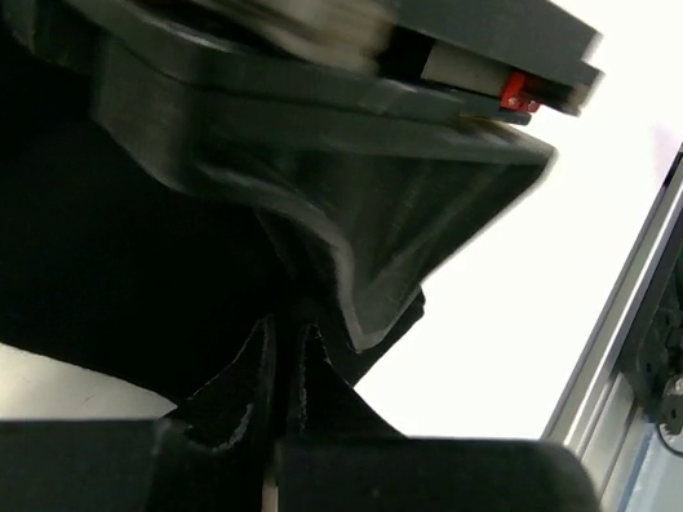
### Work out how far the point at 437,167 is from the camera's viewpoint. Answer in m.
Approx. 0.105m.

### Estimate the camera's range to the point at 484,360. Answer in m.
Approx. 0.233m.

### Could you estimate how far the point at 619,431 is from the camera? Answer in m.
Approx. 0.292m.

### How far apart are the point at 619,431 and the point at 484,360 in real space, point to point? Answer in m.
Approx. 0.121m.

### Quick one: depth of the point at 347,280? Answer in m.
Approx. 0.112m.

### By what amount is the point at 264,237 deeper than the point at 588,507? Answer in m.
Approx. 0.132m.

